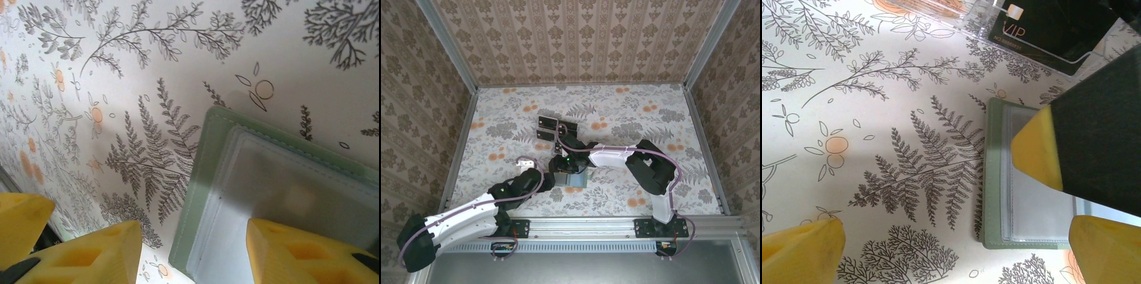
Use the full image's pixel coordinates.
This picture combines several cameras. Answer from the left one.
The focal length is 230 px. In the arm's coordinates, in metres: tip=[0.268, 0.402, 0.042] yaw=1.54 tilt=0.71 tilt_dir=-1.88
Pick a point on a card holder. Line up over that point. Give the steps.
Card holder: at (201, 177)
Where the gripper would land: (226, 205)
Error right in the picture ~ -0.014 m
Error up in the picture ~ 0.011 m
Picture right, in the arm's axes = (cos(yaw), sin(yaw)) = (cos(1.54), sin(1.54)) = (0.031, 1.000)
Picture up, in the arm's axes = (-sin(yaw), cos(yaw)) = (-1.000, 0.031)
Move = error right * picture right + error up * picture up = -0.014 * (0.031, 1.000) + 0.011 * (-1.000, 0.031) = (-0.011, -0.014) m
Target = tip + move = (0.268, 0.402) + (-0.011, -0.014) = (0.257, 0.388) m
Length of the move = sqrt((-0.011)**2 + (-0.014)**2) = 0.018 m
Lined up before the move (within 0.02 m)? 0.018 < 0.02, so yes
